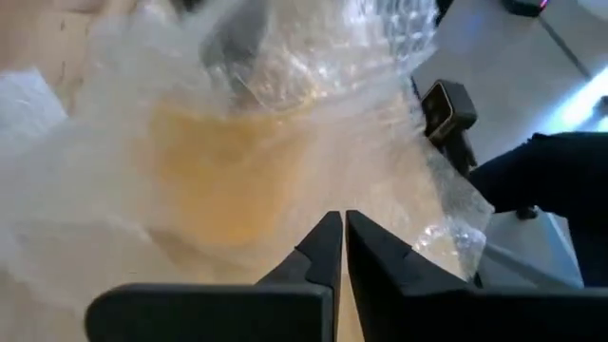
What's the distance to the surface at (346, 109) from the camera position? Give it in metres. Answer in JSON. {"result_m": 0.306}
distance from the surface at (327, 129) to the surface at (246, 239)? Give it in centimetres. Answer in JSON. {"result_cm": 12.7}
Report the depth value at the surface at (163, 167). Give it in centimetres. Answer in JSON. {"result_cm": 23.5}
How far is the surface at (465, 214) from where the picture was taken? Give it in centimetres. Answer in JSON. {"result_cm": 26.8}
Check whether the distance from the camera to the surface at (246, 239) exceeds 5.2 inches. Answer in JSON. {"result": true}
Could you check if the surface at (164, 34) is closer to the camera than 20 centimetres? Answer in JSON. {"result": false}
